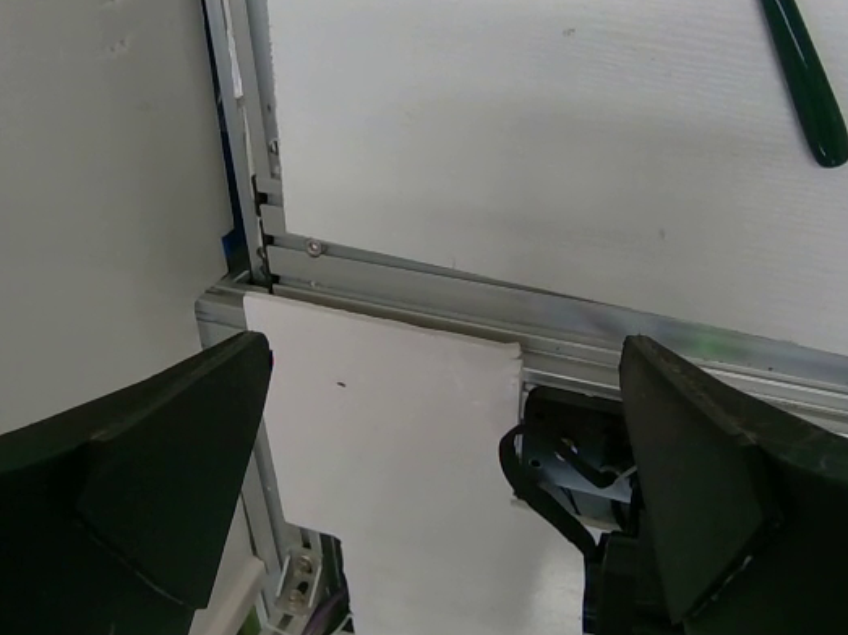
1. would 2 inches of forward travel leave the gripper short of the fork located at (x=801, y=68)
yes
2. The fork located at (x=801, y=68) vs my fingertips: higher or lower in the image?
higher
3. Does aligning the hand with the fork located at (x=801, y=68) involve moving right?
yes
